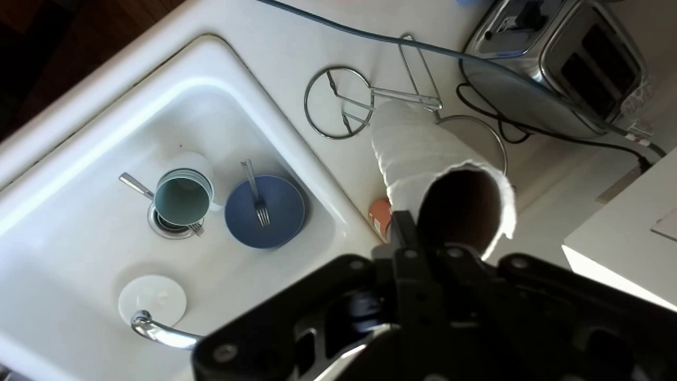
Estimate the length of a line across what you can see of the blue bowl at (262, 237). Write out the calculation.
Real size: about 16.9 cm
Edges: (225, 211), (304, 211)
Size in pixels = 304 - 225 = 79 px
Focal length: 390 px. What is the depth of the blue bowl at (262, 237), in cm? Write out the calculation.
Depth = focal length * real size / size in pixels = 390 * 16.9 / 79 = 83.4 cm
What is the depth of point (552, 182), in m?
0.783
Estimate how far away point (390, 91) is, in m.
0.705
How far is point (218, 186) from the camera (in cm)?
85.0
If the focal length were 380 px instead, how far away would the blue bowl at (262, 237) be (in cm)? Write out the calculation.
Depth = focal length * real size / size in pixels = 380 * 16.9 / 79 = 81.3 cm
